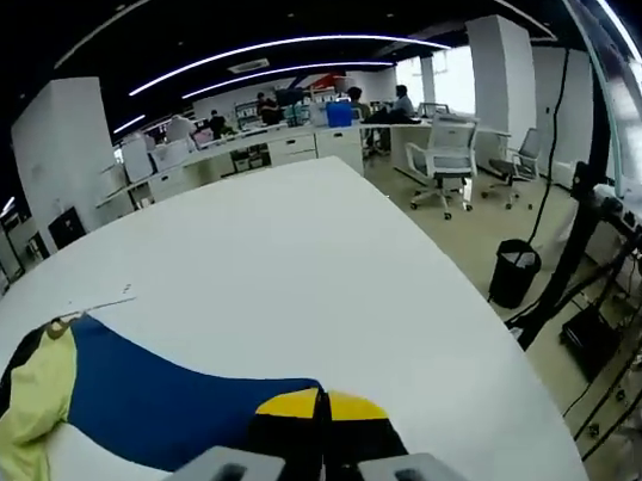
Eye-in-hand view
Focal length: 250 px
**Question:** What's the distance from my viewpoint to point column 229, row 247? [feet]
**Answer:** 1.3 ft

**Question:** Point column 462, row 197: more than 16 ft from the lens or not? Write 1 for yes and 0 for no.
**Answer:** 0

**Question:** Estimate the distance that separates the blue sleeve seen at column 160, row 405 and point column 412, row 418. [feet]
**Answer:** 0.7 ft

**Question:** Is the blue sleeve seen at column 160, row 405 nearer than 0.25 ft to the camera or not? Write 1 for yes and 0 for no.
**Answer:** 0

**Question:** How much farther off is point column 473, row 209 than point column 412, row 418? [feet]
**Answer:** 6.4 ft

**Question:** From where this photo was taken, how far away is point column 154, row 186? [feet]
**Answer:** 6.1 ft

